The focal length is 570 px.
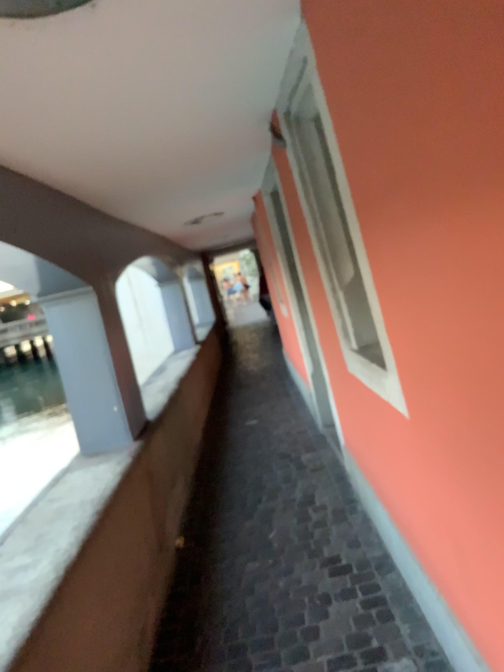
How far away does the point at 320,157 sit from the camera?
2.04m

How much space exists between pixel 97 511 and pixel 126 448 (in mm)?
834

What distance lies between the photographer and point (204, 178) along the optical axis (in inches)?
133

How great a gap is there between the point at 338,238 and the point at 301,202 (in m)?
0.38

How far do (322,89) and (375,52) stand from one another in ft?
1.50

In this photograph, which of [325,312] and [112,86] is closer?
[112,86]

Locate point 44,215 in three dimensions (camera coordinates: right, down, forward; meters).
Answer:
(-0.87, -0.48, 2.42)

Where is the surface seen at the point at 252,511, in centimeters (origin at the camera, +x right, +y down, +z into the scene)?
(1, 107, 333)

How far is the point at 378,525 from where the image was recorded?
2.54 m

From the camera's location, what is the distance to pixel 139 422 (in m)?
3.37

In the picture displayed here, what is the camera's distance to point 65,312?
2.95 meters

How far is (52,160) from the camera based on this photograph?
2.23 meters

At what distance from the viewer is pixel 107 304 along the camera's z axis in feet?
10.2

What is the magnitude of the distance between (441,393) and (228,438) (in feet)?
12.0

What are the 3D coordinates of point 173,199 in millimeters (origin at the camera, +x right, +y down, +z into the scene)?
(-522, -870, 3840)

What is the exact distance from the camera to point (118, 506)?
7.86 feet

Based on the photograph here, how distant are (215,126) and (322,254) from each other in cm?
70

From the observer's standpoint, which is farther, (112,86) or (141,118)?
(141,118)

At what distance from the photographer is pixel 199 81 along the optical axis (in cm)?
180

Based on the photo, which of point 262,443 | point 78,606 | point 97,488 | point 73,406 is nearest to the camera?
point 78,606

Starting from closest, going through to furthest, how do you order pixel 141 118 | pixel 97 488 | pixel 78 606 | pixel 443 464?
pixel 443 464, pixel 78 606, pixel 141 118, pixel 97 488

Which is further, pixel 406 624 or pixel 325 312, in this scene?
pixel 325 312

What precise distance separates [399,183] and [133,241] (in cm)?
350
